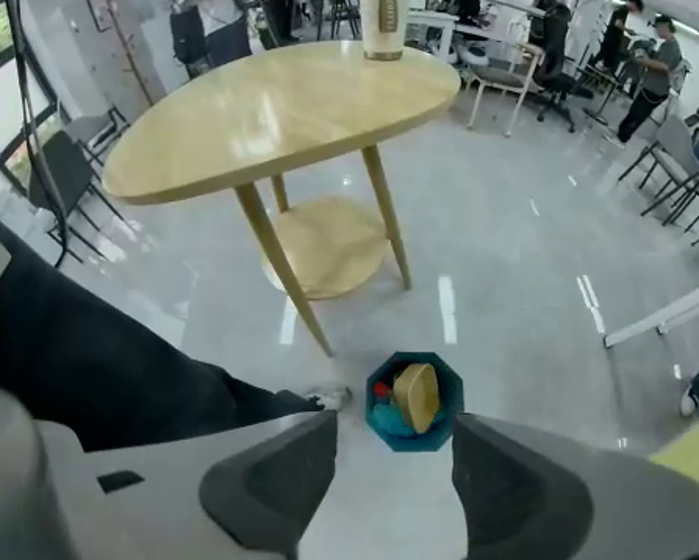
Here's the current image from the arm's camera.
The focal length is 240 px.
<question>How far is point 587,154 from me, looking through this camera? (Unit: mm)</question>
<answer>Somewhere near 1315 mm.</answer>
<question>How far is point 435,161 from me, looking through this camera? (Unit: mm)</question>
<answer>Somewhere near 1280 mm.</answer>
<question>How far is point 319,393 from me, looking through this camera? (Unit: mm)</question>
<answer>Somewhere near 712 mm.</answer>
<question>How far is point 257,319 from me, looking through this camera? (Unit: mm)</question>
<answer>Somewhere near 917 mm.</answer>
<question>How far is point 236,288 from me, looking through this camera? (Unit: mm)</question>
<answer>Somewhere near 1002 mm.</answer>
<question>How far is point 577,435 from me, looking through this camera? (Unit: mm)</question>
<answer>Somewhere near 499 mm.</answer>
